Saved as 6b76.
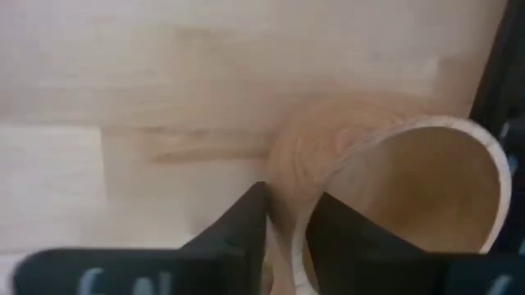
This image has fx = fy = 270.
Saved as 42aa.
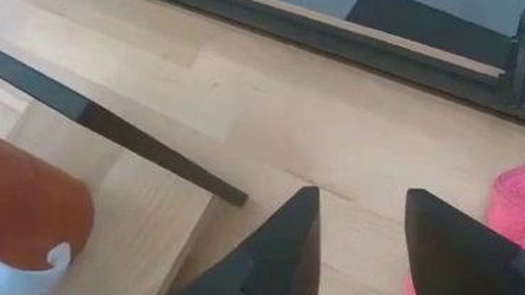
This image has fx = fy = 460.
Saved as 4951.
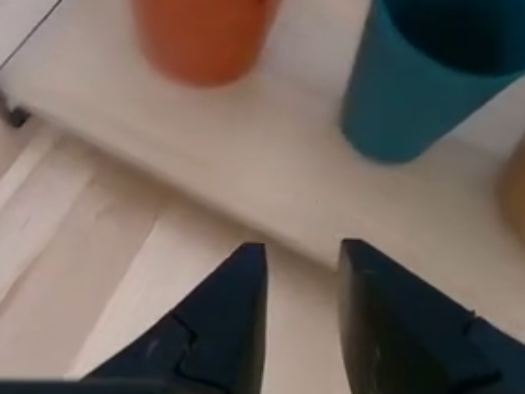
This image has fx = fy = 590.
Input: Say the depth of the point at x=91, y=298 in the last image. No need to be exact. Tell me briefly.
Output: Somewhere near 33 cm.
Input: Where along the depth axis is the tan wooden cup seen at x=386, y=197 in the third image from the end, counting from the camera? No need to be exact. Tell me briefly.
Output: About 15 cm.
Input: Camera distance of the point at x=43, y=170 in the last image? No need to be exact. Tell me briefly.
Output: Roughly 35 cm from the viewpoint.
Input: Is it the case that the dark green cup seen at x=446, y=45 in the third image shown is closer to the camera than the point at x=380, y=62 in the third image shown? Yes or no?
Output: No
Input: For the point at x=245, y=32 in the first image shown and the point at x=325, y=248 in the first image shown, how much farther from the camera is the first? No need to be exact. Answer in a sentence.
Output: The gap is 4 cm.
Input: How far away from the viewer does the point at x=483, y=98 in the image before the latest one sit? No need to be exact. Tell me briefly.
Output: Somewhere near 31 cm.
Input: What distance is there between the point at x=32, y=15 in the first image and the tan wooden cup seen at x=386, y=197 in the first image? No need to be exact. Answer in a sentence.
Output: I'd say 19 cm.
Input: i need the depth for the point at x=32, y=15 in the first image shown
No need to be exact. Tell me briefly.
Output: 11 cm or so.
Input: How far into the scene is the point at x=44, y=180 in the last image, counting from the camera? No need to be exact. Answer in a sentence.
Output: The point at x=44, y=180 in the last image sits about 35 cm away.
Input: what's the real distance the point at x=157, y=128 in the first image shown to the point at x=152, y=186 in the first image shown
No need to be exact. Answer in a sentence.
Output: It's about 3 cm.
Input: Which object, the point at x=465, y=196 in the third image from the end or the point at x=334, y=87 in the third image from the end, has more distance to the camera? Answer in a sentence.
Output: The point at x=334, y=87 in the third image from the end is the farther one.
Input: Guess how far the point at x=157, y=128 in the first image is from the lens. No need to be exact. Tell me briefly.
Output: 13 cm, roughly.
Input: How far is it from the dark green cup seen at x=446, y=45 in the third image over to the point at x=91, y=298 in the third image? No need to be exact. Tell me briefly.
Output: ~24 cm
